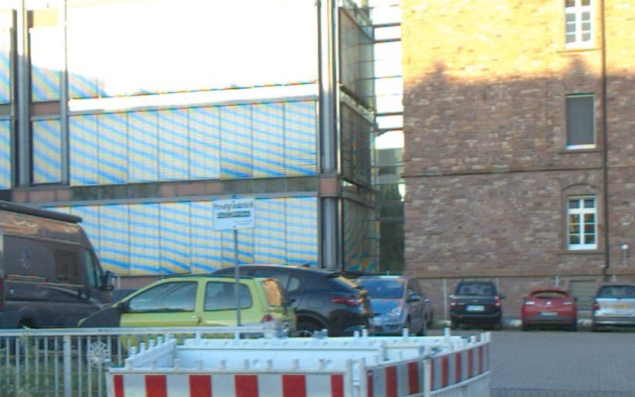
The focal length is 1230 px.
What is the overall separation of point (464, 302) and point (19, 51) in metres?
24.6

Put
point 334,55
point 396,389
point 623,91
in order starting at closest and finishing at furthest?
point 396,389
point 623,91
point 334,55

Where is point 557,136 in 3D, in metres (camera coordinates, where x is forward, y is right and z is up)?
(49.84, 9.42, 2.30)

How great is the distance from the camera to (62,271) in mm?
21749

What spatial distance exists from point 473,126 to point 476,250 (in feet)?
15.6

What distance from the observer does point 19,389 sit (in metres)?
14.5

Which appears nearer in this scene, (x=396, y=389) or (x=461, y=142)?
(x=396, y=389)

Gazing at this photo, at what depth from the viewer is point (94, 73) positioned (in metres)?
53.9

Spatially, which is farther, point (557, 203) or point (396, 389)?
point (557, 203)

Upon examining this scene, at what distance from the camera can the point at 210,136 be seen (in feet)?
173

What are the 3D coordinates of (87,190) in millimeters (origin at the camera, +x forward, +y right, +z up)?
(53933, -10172, 375)

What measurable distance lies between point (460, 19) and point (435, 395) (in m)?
42.1

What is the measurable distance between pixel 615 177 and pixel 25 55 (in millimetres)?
26090

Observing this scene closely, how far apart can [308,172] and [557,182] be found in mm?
10003

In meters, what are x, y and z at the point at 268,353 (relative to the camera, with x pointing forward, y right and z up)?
(12.25, -0.49, -1.47)

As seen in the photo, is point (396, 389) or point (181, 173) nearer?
point (396, 389)

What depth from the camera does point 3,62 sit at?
2165 inches

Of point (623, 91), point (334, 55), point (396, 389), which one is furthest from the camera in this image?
point (334, 55)

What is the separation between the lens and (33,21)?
55.7 m

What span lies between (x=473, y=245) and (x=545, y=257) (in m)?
2.86

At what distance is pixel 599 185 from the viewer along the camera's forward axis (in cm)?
4943

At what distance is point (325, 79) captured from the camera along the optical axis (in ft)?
171

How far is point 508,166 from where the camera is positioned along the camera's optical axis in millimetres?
50181
